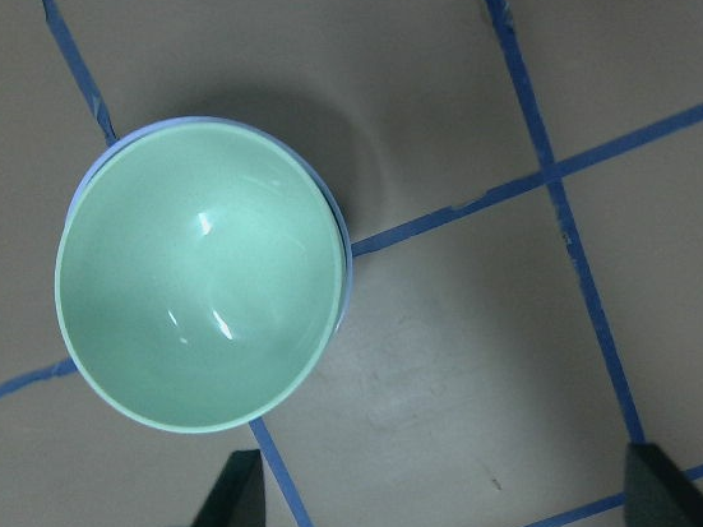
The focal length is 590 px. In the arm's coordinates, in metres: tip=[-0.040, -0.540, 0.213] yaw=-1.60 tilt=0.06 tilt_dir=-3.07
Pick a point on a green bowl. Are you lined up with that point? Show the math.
Green bowl: pixel (204, 258)
Where the gripper would land: (412, 275)
Offset right in the picture ≈ -0.130 m
Offset up in the picture ≈ 0.017 m
Picture right, in the arm's axes = (cos(yaw), sin(yaw)) = (cos(-1.60), sin(-1.60)) = (-0.029, -1.000)
Picture up, in the arm's axes = (-sin(yaw), cos(yaw)) = (1.000, -0.029)
Move = offset right · picture right + offset up · picture up = -0.130 · (-0.029, -1.000) + 0.017 · (1.000, -0.029) = (0.021, 0.130) m
Goal = tip + move = (-0.040, -0.540) + (0.021, 0.130) = (-0.019, -0.410) m
Distance to move = √(0.021² + 0.130²) = 0.132 m
Lined up (within 0.02 m)? 0.132 ≥ 0.02, so no
